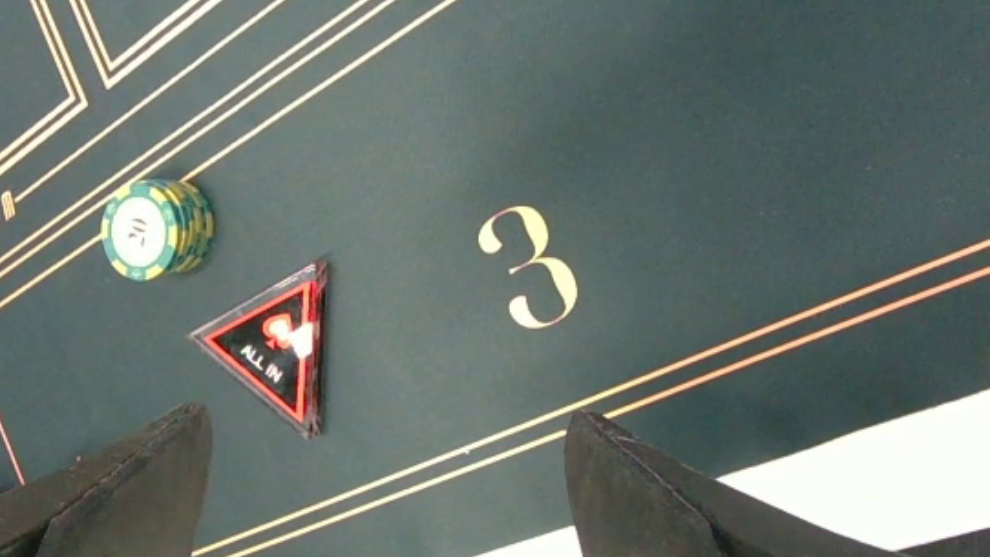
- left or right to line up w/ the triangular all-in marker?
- left
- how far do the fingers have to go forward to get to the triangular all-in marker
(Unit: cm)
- approximately 10.3 cm
